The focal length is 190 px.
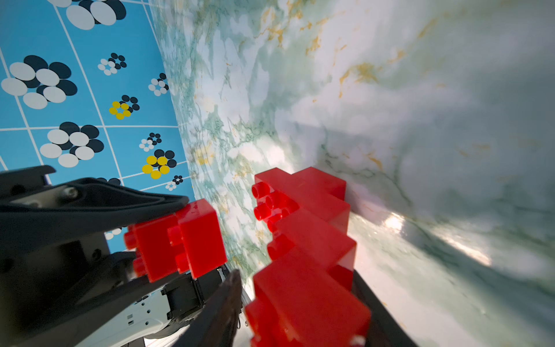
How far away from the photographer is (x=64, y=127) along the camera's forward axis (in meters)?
0.484

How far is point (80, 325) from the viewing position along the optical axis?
0.100 metres

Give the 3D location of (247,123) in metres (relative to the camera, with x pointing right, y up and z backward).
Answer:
(-0.043, 0.046, -0.204)

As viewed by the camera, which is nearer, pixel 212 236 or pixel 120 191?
pixel 212 236

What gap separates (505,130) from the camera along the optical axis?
63 millimetres

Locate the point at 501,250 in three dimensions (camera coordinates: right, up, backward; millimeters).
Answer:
(78, -28, -71)

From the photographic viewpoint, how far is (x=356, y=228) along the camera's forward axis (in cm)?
12.2

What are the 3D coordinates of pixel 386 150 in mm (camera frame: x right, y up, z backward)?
(48, 9, -95)

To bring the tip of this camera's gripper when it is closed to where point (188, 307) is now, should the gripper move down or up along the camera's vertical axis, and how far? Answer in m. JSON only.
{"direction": "down", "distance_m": 0.249}

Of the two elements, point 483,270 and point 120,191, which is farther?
point 120,191

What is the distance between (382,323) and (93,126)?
0.728 m

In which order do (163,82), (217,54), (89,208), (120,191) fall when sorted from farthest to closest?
(163,82) > (217,54) > (120,191) > (89,208)

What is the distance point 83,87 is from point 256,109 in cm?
59.3

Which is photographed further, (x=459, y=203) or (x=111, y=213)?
(x=111, y=213)

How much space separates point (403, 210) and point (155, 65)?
0.706 metres

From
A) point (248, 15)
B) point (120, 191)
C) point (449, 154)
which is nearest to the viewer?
point (449, 154)

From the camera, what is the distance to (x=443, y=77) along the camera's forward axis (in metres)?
0.072

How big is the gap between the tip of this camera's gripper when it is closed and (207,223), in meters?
0.051

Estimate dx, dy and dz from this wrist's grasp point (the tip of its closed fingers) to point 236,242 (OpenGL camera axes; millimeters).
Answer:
(-94, -70, -253)

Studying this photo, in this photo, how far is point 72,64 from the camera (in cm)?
47.0

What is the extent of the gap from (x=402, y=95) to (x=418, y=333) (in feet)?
0.387

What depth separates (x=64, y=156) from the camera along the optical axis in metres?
0.498

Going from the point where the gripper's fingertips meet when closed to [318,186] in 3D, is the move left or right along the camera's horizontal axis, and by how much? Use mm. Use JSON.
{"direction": "right", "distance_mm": 18}

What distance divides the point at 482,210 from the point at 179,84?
18.83 inches

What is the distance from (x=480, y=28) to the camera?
6.2cm

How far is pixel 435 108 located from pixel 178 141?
0.702 metres

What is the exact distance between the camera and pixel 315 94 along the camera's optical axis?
0.123 meters
